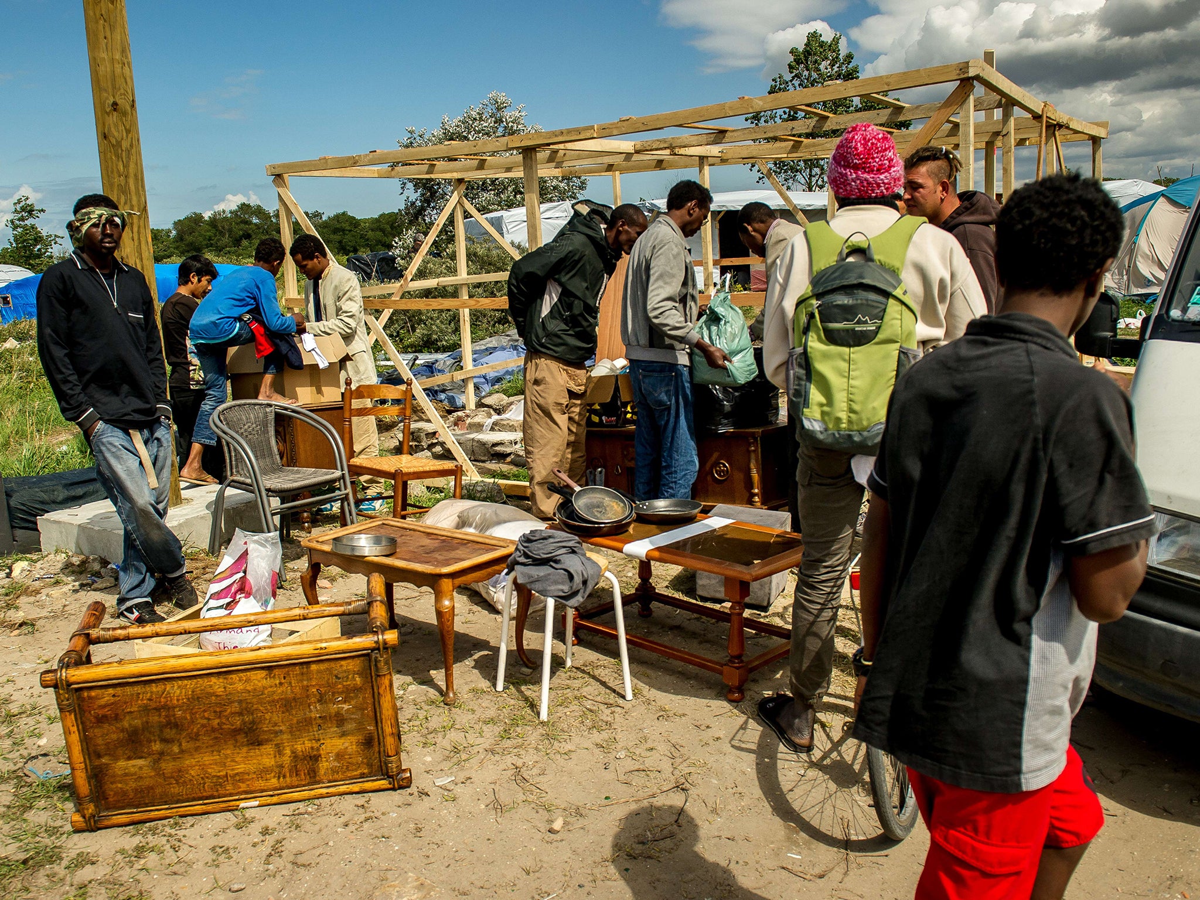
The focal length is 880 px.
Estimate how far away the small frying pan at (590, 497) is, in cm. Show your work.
Edges: (548, 486), (630, 517)
True size: about 42.5 cm
Size in the image = sqrt((630 - 548)^2 + (517 - 486)^2) = 88 px
Distance = focal length * true size / size in the image = 880 * 42.5 / 88 = 425.0 cm
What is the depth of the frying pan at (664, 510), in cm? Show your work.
Edges: (634, 512), (700, 510)
True size: about 32.7 cm
Size in the image = sqrt((700 - 634)^2 + (512 - 510)^2) = 66 px
Distance = focal length * true size / size in the image = 880 * 32.7 / 66 = 436.0 cm
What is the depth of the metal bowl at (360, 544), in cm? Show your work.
Edges: (332, 542), (397, 547)
True size: about 29.8 cm
Size in the image = sqrt((397 - 332)^2 + (547 - 542)^2) = 65 px
Distance = focal length * true size / size in the image = 880 * 29.8 / 65 = 403.4 cm
